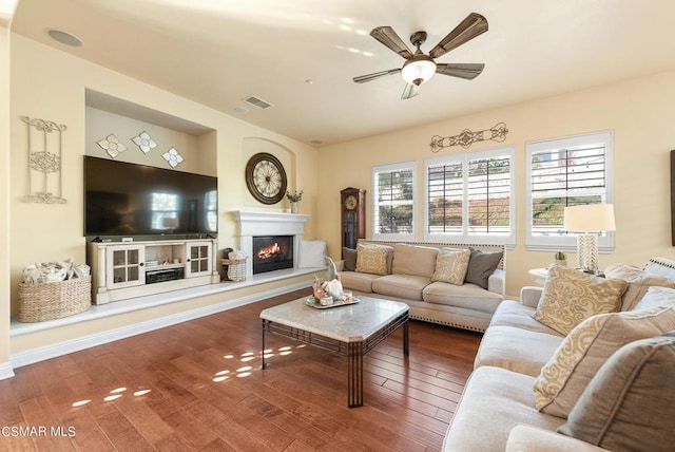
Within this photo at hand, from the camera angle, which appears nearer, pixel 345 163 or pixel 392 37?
pixel 392 37

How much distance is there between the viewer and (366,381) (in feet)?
6.59

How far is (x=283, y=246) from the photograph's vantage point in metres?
5.25

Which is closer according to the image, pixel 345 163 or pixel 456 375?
pixel 456 375

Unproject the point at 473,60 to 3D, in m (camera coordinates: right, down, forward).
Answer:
(1.36, -1.66, 2.75)

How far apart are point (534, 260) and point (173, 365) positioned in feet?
14.1

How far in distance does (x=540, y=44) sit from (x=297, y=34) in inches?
87.2

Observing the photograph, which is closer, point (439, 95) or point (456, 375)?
point (456, 375)

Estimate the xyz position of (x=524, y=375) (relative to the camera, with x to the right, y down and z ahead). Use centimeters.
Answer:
(88, 70, 129)

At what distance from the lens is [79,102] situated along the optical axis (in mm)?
2824

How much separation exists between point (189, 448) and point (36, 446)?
819 millimetres

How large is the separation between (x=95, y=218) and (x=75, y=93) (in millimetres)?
1276

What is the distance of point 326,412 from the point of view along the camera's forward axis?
1.68 meters

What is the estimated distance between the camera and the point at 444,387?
6.36 feet

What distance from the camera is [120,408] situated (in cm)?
172

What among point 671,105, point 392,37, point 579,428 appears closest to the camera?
point 579,428

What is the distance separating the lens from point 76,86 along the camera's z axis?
279 centimetres

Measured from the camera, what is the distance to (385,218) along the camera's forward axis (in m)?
4.95

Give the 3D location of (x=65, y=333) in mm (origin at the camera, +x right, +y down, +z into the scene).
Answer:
(-2451, 966, 2467)

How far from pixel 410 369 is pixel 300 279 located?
10.1 ft

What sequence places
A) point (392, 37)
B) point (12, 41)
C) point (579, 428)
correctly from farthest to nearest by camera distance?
1. point (12, 41)
2. point (392, 37)
3. point (579, 428)

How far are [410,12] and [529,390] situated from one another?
258 cm

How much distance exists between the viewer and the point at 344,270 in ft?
13.5
